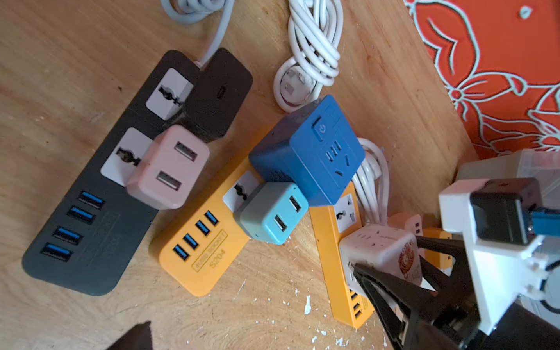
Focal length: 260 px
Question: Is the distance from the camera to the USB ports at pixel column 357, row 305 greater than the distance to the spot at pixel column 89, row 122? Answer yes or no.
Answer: yes

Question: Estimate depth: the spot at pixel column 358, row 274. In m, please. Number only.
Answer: 0.253

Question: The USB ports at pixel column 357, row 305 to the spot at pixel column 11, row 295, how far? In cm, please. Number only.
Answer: 28.9

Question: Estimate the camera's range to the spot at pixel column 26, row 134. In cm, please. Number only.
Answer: 16.3

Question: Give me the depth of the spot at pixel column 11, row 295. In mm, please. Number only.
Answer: 154

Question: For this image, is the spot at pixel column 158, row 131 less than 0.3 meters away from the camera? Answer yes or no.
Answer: yes

